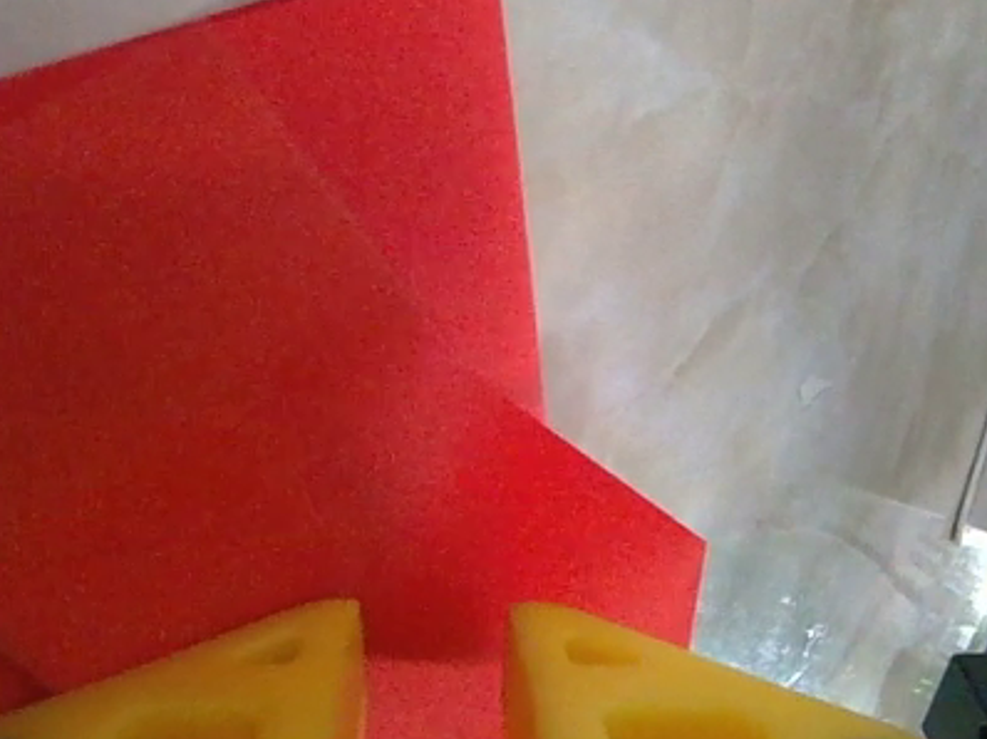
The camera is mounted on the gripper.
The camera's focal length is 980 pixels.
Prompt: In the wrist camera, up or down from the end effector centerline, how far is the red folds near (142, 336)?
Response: About 3.9 centimeters up.

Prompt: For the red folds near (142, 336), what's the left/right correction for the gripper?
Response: 2.1 centimeters to the left to line up with the red folds near (142, 336).

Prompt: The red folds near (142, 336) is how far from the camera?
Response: Close to 6.9 centimeters.

